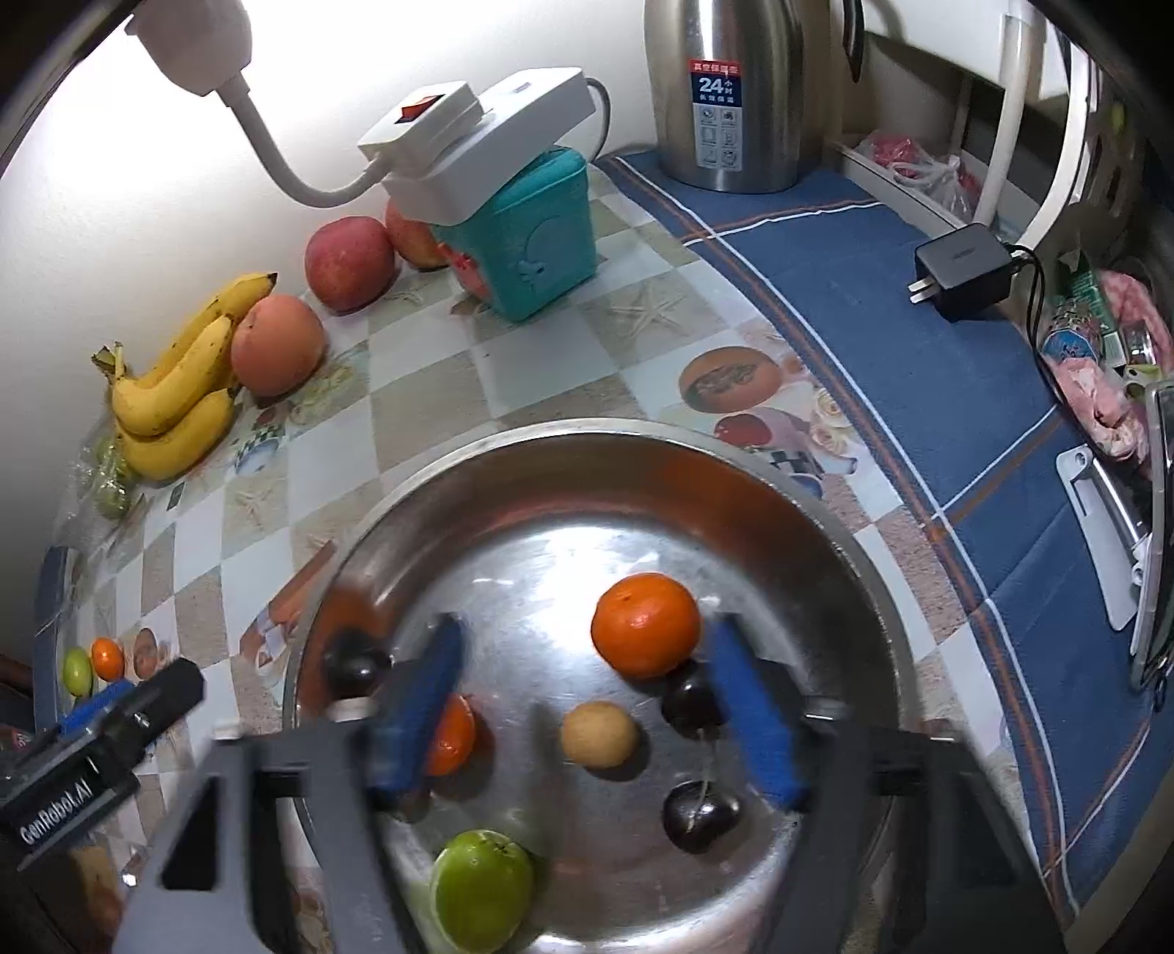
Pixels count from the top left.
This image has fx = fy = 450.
Input: Is the orange at column 646, row 624 too big across to fit between gripper fingers set to 0.7 inches?
Output: Yes
Input: The orange at column 646, row 624 is staying where it is; to get the teal box at column 523, row 249 there, must it go farther from the camera or closer to it?
Output: closer
Input: To place the teal box at column 523, row 249 at the steel bowl at column 511, row 534, would a person move it down or up in the picture?
Output: down
Input: Considering only the vertical axis of the image, is the green fruit at column 483, row 879 down or up from the teal box at column 523, row 249?
Output: down
Input: Please state whether the orange at column 646, row 624 is down or up from the green fruit at column 483, row 879 in the image frame.
Output: up
